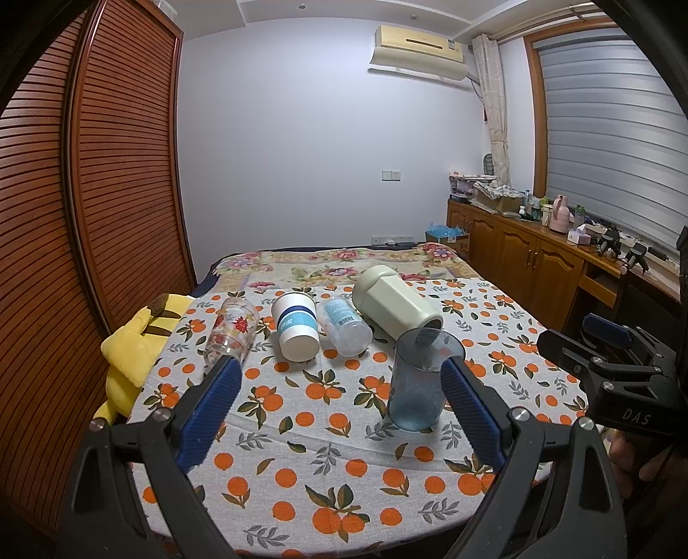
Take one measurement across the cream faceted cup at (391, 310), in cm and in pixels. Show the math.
True size ≈ 7.6 cm
Opposite edges: (378, 326), (412, 287)
Apparent size = √((412 - 378)² + (326 - 287)²) = 52 px
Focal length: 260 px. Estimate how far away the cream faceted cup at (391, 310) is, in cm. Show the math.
Depth = focal length · true size / apparent size = 260 · 7.6 / 52 = 38.0 cm
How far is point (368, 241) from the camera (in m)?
2.418
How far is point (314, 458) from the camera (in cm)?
21.9
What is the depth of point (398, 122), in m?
1.965
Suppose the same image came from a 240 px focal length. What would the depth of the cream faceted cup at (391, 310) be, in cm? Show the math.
Depth = focal length · true size / apparent size = 240 · 7.6 / 52 = 35.1 cm
